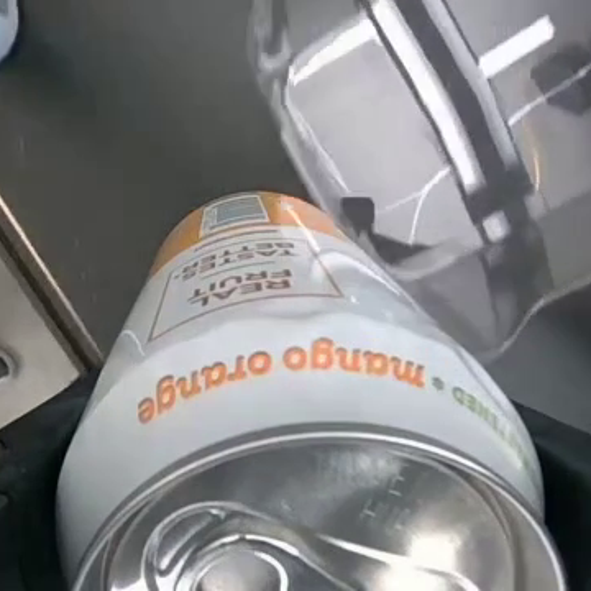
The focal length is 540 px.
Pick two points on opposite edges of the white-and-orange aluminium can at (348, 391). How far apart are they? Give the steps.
Physical size: about 5.6 cm
Endpoints: (94, 391), (501, 391)
Size in pixels = 501 - 94 = 407 px
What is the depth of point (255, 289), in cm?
7.9
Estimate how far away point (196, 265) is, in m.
0.10
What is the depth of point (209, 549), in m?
0.07
